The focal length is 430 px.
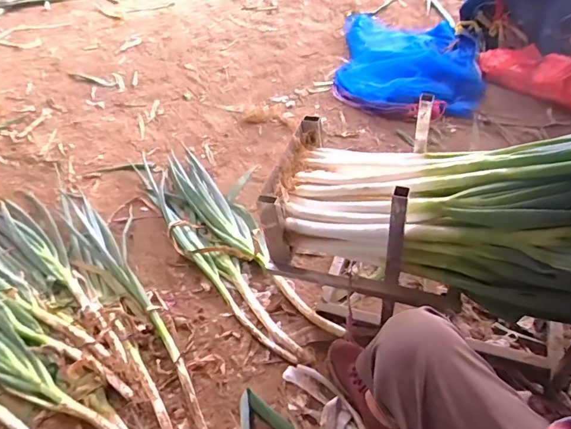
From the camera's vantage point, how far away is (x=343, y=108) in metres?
1.455

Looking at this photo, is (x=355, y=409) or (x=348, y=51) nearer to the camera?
(x=355, y=409)

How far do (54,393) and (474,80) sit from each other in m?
1.339

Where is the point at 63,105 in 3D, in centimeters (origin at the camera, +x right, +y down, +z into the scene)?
(-86.7, -42.8, 176.9)

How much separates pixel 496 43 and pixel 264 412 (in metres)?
1.300

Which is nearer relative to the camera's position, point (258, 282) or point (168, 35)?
point (258, 282)

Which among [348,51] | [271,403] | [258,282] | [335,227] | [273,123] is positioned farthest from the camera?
[348,51]

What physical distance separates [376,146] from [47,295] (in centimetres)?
98.8

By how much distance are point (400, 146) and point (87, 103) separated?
48.67 inches

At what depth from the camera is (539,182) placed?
594mm

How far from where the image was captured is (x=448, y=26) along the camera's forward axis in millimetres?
1454

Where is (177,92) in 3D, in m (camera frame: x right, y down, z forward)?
(-0.416, -0.470, 1.711)

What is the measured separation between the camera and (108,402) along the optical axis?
0.908 meters

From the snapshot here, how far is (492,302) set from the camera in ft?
2.441

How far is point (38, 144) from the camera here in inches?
63.19

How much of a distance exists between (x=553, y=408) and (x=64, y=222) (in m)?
1.275

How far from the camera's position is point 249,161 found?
139.0 centimetres

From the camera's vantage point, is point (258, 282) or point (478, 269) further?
point (258, 282)

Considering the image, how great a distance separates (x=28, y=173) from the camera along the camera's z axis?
150.3 centimetres

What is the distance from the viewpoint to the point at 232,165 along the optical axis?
1.404 metres

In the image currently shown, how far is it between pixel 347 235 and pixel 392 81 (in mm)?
821

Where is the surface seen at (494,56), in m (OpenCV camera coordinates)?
(0.666, -0.501, 1.332)

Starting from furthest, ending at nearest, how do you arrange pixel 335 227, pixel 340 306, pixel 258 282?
1. pixel 258 282
2. pixel 340 306
3. pixel 335 227
